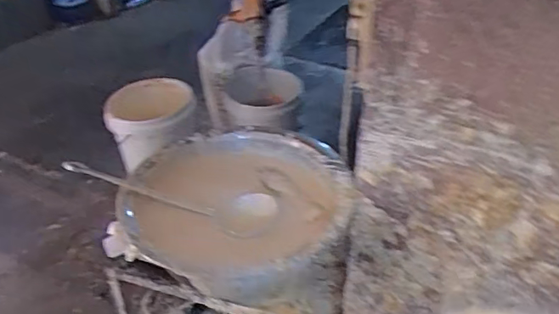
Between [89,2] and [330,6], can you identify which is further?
[330,6]

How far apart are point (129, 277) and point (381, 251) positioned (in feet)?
1.516

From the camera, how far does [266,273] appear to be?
0.828 metres

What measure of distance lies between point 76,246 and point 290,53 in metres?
1.089

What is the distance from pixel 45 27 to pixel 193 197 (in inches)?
47.21

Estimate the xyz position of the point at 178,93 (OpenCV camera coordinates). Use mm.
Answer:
(-293, -184, 1575)

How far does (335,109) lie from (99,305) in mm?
1139

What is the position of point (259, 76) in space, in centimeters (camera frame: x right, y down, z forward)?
(-6.6, -26.5, 178.6)

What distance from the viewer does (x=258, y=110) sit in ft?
5.508

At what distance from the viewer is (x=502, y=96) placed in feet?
2.498

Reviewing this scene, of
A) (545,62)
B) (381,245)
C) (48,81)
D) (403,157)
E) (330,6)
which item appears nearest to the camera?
(545,62)

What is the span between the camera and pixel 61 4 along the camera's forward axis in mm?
1867

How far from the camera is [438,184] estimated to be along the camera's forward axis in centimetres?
87.8

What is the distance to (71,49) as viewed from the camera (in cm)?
189.7

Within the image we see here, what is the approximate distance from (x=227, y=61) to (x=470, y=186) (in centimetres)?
103.8

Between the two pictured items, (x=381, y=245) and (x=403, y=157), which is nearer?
(x=403, y=157)

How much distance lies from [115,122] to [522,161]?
1.033 metres

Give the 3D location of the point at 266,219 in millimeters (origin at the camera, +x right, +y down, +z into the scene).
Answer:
(-24, 112, 967)

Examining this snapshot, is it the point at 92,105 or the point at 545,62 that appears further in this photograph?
the point at 92,105

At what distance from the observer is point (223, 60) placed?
1.717 metres

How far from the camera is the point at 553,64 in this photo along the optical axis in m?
0.713

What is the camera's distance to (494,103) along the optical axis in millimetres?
772

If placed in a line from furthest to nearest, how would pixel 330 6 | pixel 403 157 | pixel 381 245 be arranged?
pixel 330 6, pixel 381 245, pixel 403 157
